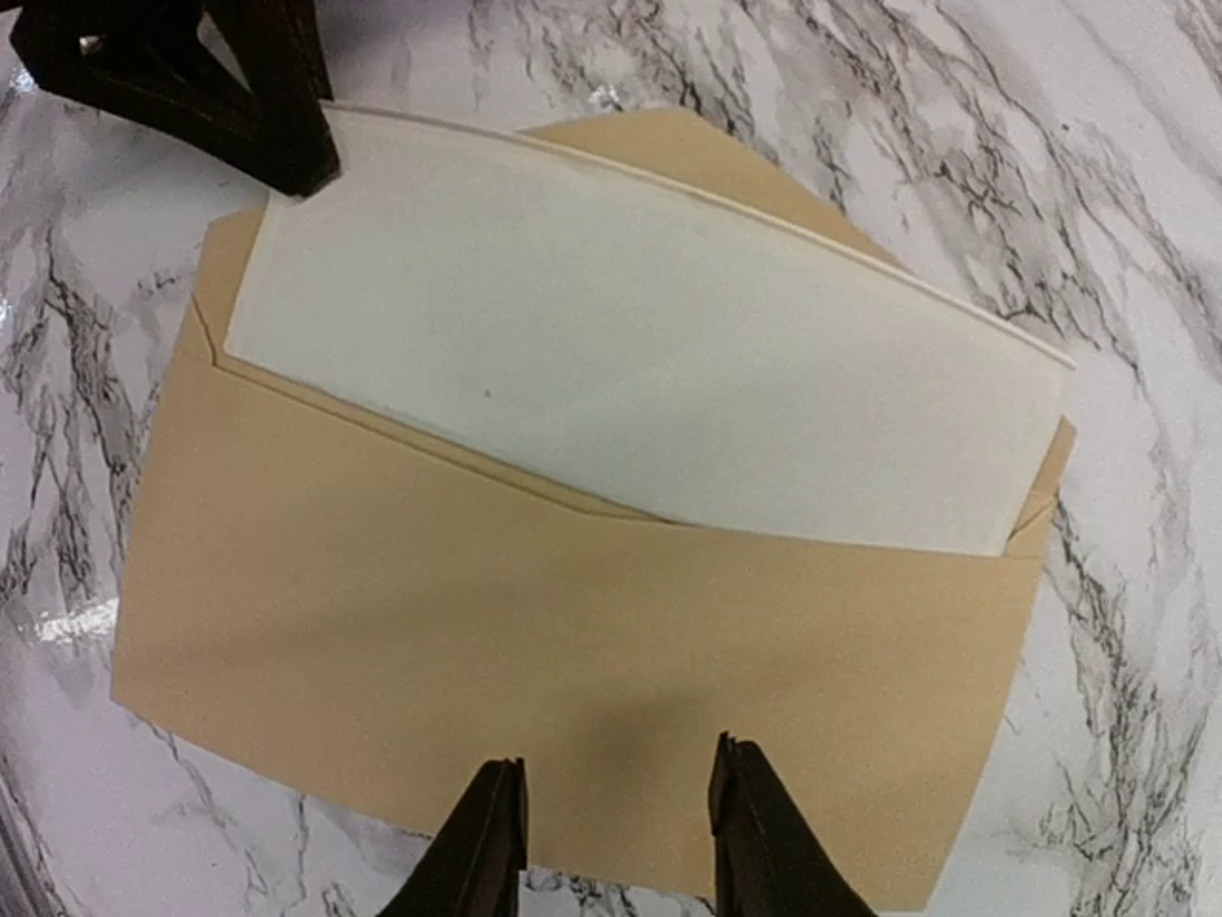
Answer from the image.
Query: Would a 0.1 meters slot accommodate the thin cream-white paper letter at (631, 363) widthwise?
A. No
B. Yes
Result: B
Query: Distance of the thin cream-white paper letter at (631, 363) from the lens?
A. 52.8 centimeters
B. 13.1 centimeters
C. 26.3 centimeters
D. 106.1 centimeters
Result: B
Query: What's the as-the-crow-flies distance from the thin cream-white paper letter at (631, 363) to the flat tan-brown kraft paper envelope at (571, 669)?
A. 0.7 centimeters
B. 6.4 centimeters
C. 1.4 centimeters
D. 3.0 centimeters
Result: B
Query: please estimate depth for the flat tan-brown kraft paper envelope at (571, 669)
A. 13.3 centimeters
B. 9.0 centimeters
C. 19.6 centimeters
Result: A
